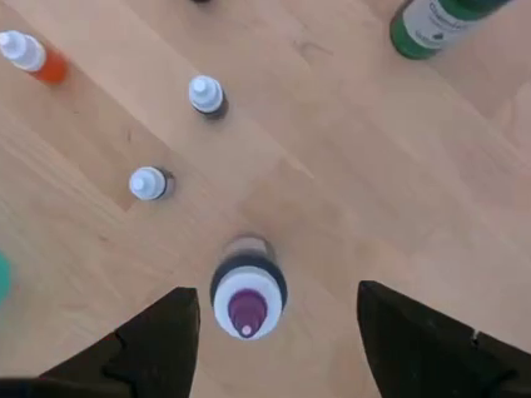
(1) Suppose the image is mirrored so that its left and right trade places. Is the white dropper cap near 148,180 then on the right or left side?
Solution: right
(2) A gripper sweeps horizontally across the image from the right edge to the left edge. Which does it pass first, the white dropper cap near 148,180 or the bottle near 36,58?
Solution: the white dropper cap
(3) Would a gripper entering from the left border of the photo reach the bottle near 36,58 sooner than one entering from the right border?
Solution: yes
